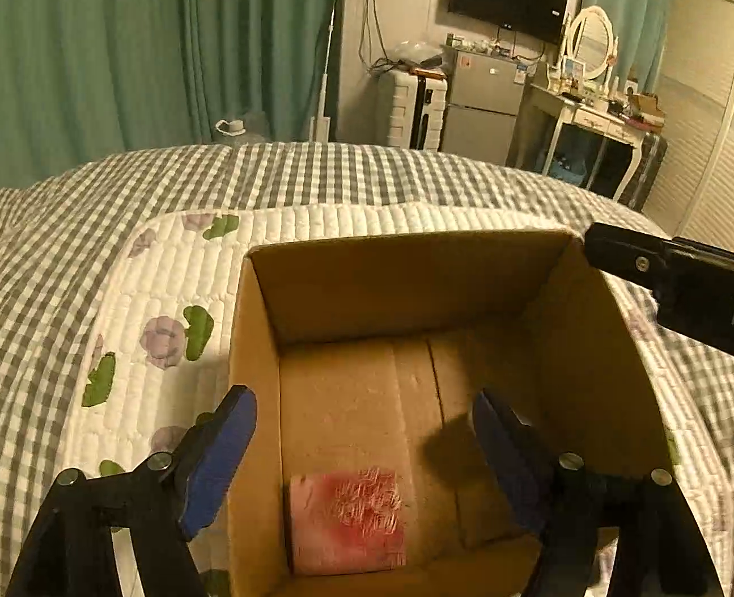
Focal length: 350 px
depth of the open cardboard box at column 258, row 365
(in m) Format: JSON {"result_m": 0.192}
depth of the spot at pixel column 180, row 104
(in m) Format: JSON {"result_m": 1.589}
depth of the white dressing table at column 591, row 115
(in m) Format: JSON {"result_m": 1.436}
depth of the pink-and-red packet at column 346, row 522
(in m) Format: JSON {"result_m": 0.187}
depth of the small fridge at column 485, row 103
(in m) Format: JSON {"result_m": 1.516}
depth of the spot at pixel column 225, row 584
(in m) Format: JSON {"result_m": 0.149}
